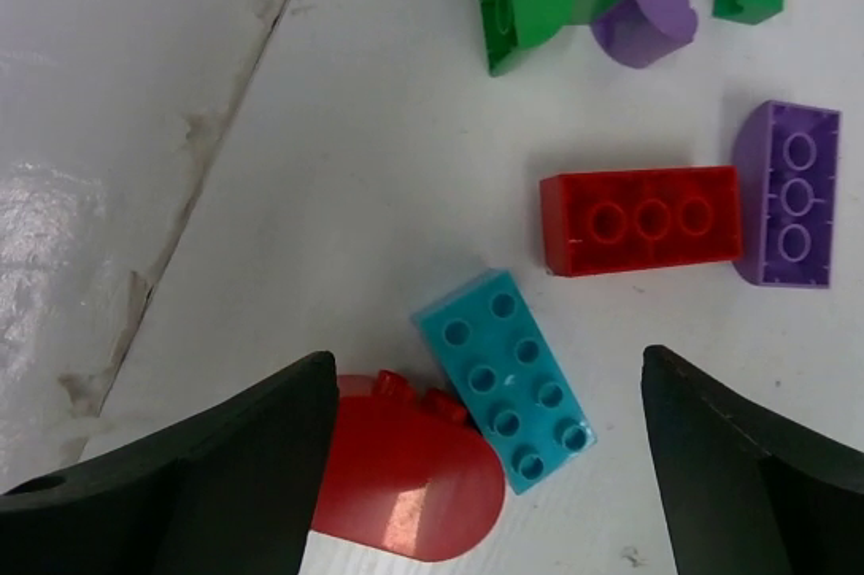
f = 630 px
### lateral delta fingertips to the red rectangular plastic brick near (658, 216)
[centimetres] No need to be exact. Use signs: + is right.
5

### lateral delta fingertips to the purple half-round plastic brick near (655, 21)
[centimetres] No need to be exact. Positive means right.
5

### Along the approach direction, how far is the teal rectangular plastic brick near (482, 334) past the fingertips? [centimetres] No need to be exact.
3

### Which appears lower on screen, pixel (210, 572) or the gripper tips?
pixel (210, 572)

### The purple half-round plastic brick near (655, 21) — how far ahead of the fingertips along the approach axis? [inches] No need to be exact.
4

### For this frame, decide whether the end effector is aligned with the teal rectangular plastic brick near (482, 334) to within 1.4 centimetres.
no

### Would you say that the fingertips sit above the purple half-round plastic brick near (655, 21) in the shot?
no

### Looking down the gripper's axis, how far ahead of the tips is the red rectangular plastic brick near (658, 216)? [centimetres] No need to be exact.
7

